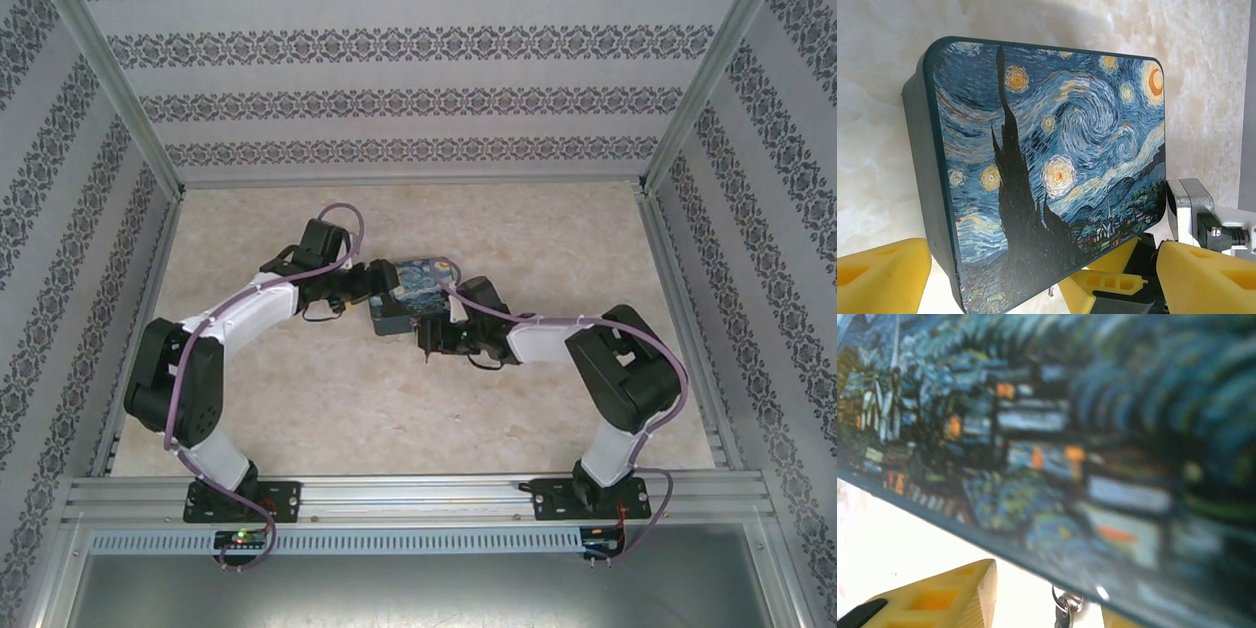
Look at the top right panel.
Q1. Lateral offset, tool tip to the round-headed screw seen at [1215, 231]? Use inches. A rough figure will do. Tell me briefly.
A1. From here, 4 inches right.

Q2. Lateral offset, tool tip to the silvery block seen at [1187, 206]? Use inches. A rough figure will do. Tell me briefly.
A2. From here, 4 inches right.

Q3. From the camera, how far is the round-headed screw seen at [1215, 231]? Use inches. A rough figure will do. Answer in a sentence.
A3. The camera is 6 inches from the round-headed screw seen at [1215, 231].

Q4. What's the range from the camera to the silvery block seen at [1187, 206]? Use inches. A rough figure will do. Answer in a sentence.
A4. The silvery block seen at [1187, 206] sits about 7 inches away.

